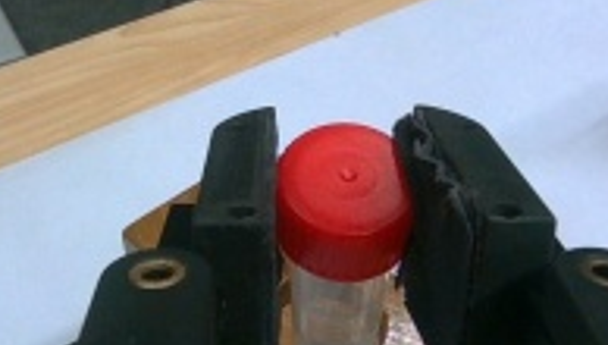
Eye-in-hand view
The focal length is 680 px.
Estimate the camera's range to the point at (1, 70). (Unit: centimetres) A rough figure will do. 35 cm
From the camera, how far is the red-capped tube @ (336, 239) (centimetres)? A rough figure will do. 8 cm
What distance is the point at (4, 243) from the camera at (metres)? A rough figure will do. 0.25 m
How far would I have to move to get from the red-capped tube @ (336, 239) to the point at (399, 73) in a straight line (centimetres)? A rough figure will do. 26 cm
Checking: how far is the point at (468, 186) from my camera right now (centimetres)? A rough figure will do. 8 cm
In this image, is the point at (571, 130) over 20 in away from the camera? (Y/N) N
